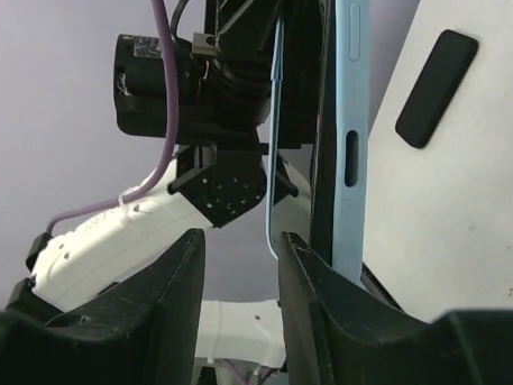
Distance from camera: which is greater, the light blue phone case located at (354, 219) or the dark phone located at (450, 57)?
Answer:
the dark phone
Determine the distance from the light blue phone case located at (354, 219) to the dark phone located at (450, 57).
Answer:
47.4 cm
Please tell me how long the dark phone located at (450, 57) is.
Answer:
14.7 cm
